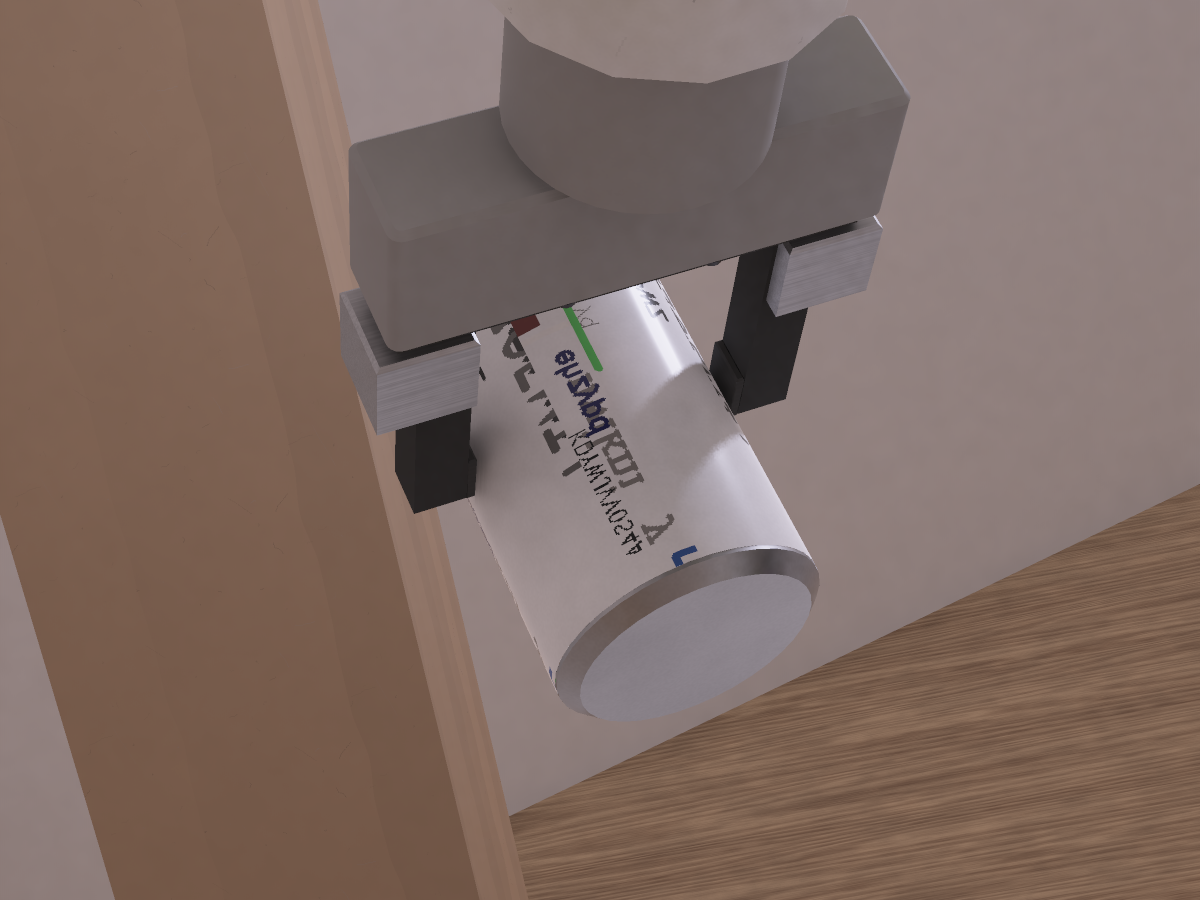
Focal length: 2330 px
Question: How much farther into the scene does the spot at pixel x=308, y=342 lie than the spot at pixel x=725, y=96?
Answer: about 3 ft

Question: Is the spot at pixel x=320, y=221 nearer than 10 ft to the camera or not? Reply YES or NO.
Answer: YES

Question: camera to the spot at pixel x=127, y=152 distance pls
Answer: about 4 ft

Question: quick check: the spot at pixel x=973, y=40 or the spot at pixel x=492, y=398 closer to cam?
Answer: the spot at pixel x=492, y=398

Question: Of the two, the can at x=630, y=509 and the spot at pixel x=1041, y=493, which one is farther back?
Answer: the spot at pixel x=1041, y=493

